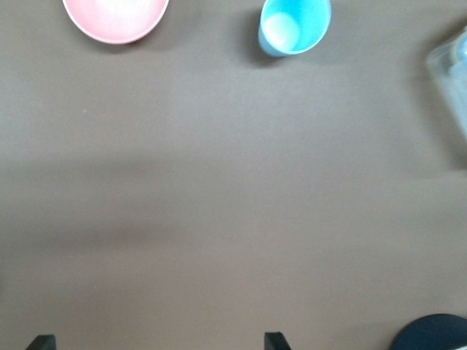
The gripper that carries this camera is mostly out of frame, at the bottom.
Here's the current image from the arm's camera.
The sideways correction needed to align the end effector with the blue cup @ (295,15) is 155 millimetres right.
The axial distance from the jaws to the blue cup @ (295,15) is 317 millimetres.
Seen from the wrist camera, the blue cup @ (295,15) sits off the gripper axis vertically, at 273 millimetres up.
